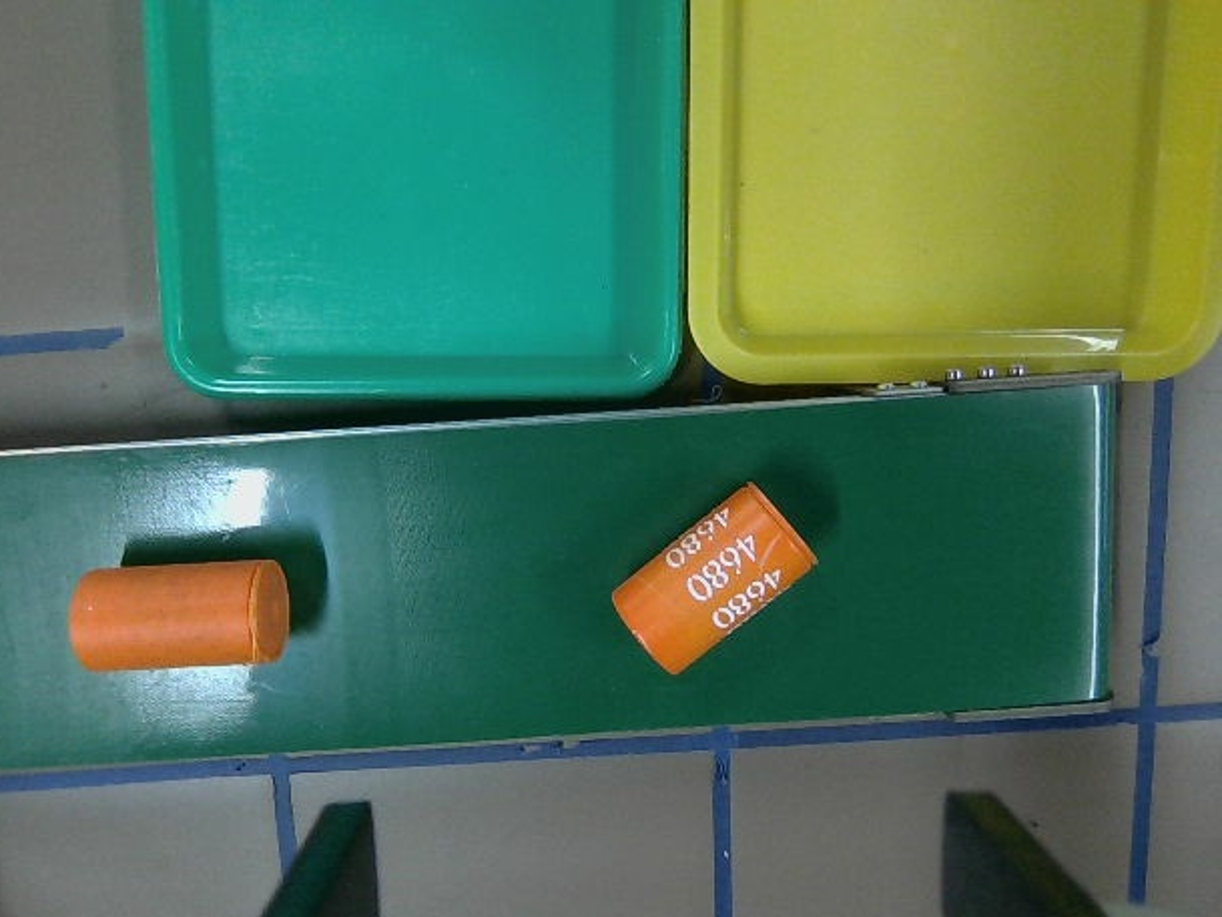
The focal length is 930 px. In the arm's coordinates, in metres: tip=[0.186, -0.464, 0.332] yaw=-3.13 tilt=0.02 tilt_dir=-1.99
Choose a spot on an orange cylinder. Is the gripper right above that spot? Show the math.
Orange cylinder: pixel (721, 572)
Where the gripper would land: (608, 552)
Gap right in the image: about 0.048 m
Gap up in the image: about -0.005 m
Image right, in the arm's axes = (cos(yaw), sin(yaw)) = (cos(-3.13), sin(-3.13)) = (-1.000, -0.012)
Image up, in the arm's axes = (-sin(yaw), cos(yaw)) = (0.012, -1.000)
Move = gap right * image right + gap up * image up = 0.048 * (-1.000, -0.012) + (-0.005) * (0.012, -1.000) = (-0.048, 0.004) m
New position = tip + move = (0.186, -0.464) + (-0.048, 0.004) = (0.138, -0.460) m
Length of the move = sqrt((-0.048)^2 + 0.004^2) = 0.048 m
Lined up (within 0.02 m)? 0.048 >= 0.02, so no
